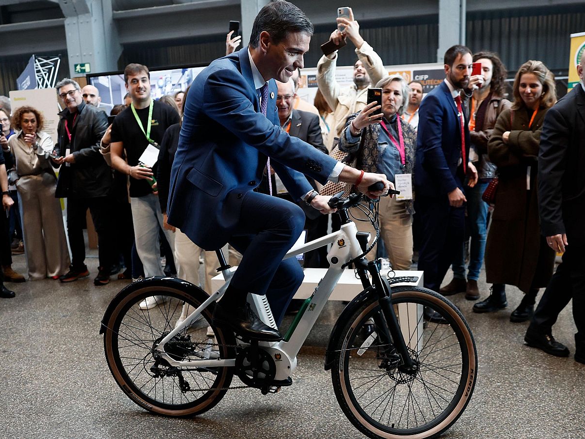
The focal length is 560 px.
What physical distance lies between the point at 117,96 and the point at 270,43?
6.40m

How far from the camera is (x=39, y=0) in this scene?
12921 millimetres

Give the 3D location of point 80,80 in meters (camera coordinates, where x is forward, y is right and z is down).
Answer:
(8.06, -2.98, -1.96)

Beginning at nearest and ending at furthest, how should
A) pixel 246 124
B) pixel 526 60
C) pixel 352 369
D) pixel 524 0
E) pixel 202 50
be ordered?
1. pixel 246 124
2. pixel 352 369
3. pixel 524 0
4. pixel 526 60
5. pixel 202 50

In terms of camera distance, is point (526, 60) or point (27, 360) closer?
point (27, 360)

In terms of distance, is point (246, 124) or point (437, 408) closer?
point (246, 124)

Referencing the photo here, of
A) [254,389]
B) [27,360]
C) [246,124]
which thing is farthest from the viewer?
[27,360]

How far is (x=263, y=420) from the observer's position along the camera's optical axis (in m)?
2.38

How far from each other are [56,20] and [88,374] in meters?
10.1

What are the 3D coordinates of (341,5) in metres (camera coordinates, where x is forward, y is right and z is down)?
(9.72, 0.87, -3.74)

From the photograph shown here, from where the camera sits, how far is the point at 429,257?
354 centimetres

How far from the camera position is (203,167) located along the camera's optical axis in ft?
6.39

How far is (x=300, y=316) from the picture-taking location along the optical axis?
7.16ft

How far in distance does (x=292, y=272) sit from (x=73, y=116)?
11.5ft

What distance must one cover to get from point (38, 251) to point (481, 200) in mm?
3885

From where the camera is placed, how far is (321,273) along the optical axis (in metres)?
3.15

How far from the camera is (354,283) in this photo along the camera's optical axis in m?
2.89

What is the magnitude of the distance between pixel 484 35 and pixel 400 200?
850cm

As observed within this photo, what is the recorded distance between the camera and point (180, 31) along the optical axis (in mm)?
11059

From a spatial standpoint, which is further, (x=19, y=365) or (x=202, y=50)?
(x=202, y=50)

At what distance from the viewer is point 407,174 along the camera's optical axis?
10.7 feet

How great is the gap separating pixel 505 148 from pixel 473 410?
1640mm

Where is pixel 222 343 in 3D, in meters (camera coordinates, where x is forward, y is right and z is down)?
(2.28, -0.28, 0.50)
